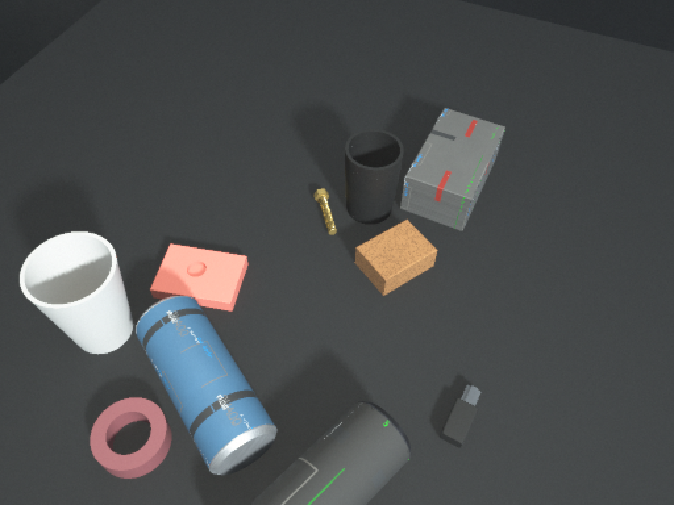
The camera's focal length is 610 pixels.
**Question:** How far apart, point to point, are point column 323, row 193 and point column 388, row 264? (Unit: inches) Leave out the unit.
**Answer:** 4

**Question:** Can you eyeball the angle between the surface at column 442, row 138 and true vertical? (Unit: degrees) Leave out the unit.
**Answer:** 90

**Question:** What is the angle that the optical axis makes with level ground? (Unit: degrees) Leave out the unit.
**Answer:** 54

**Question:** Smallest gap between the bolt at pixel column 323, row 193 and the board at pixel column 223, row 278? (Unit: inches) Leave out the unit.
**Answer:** 3

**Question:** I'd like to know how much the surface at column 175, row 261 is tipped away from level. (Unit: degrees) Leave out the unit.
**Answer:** 0

